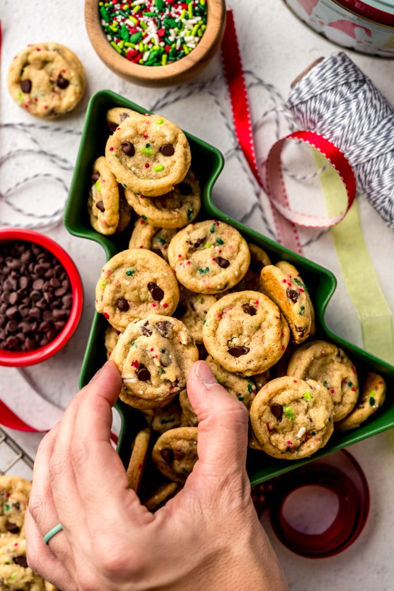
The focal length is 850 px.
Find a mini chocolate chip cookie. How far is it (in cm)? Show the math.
Position in the image: (154, 360)
Endpoints: (134, 405), (168, 317)
Size in pixels = √((168 − 134)² + (405 − 317)²) = 94 px
True size ≈ 4.6 cm
Depth = focal length × true size ÷ size in pixels = 850 × 4.6 ÷ 94 = 41.6 cm
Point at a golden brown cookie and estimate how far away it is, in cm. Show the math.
Position in the image: (245, 332)
Endpoints: (209, 309), (281, 356)
Size in pixels = √((281 − 209)² + (356 − 309)²) = 86 px
True size ≈ 4.4 cm
Depth = focal length × true size ÷ size in pixels = 850 × 4.4 ÷ 86 = 43.5 cm
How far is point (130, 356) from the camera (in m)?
0.418
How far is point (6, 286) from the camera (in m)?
0.485
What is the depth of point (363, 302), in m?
0.503
